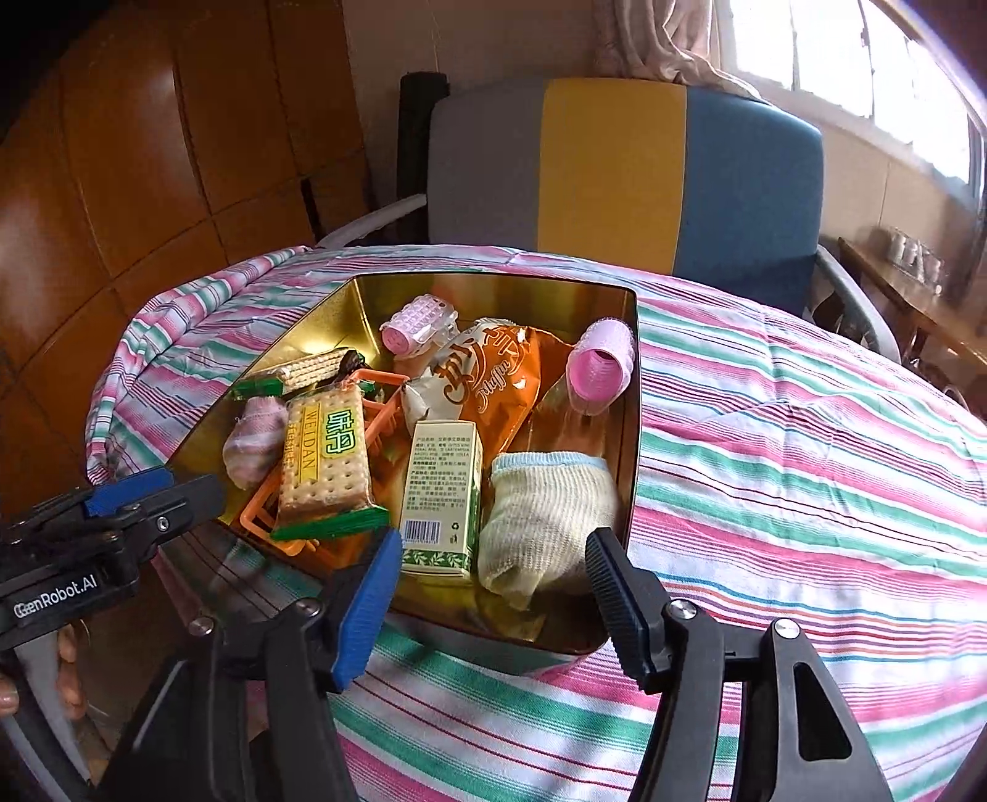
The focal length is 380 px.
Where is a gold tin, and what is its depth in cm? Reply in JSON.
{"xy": [501, 644], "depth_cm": 11.6}
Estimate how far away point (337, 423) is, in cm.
19.5
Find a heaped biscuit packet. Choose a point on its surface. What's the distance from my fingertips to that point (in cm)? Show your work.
Where the fingertips would meet: at (495, 538), depth: about 12.9 cm
Heaped biscuit packet: at (488, 377), depth: about 20.9 cm
Ahead = object depth - fingertip depth = 20.9 - 12.9 = 8.0 cm
Right of the fingertips: about -0.3 cm
Down from the fingertips: about -6.8 cm
Distance = sqrt(ahead^2 + right^2 + down^2) = sqrt(8.0^2 + (-0.3)^2 + (-6.8)^2) = 10.5 cm
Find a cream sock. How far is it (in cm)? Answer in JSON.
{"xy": [549, 500], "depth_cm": 15.9}
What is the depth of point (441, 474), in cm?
16.5
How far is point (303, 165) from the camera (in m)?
1.01
